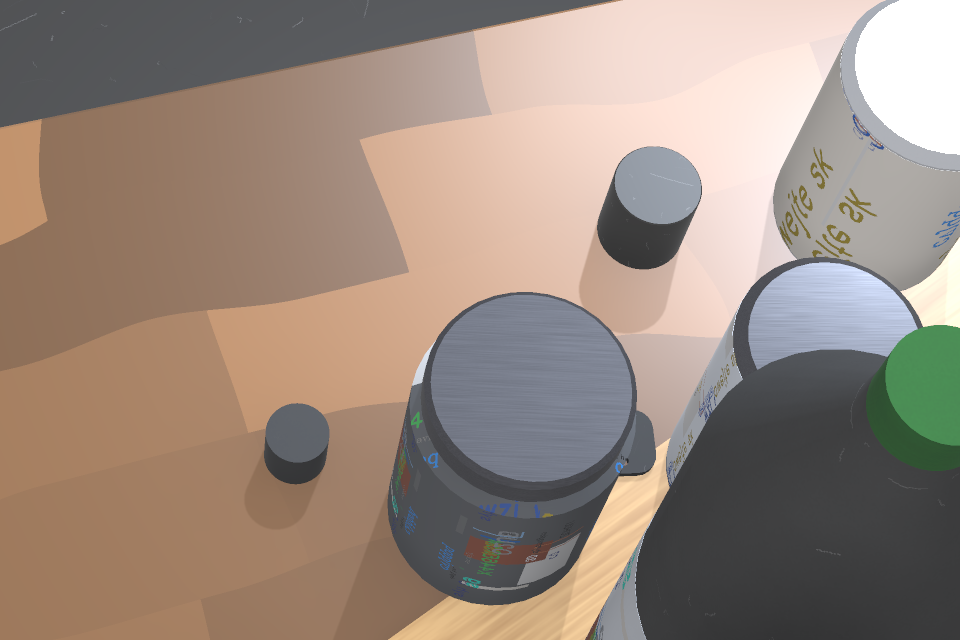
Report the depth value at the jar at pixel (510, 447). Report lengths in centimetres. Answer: The estimated depth of the jar at pixel (510, 447) from the camera is 68.3 cm.
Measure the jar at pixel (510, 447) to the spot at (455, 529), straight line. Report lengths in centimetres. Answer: Measured point to point, the jar at pixel (510, 447) and the spot at (455, 529) are 5.1 cm apart.
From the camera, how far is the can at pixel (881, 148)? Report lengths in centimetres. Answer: In camera coordinates, the can at pixel (881, 148) has a depth of 76.4 cm.
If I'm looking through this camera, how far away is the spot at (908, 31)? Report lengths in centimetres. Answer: From the viewpoint of this photo, the spot at (908, 31) is 77.8 cm away.
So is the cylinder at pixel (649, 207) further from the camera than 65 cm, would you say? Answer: Yes.
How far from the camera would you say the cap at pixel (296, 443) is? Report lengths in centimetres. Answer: Measured from the camera, the cap at pixel (296, 443) is 78.0 cm away.
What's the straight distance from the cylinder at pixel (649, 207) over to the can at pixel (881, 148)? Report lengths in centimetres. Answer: Between the cylinder at pixel (649, 207) and the can at pixel (881, 148), the distance is 9.7 cm.
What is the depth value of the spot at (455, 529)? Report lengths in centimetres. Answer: The camera sees the spot at (455, 529) at a depth of 72.0 cm.
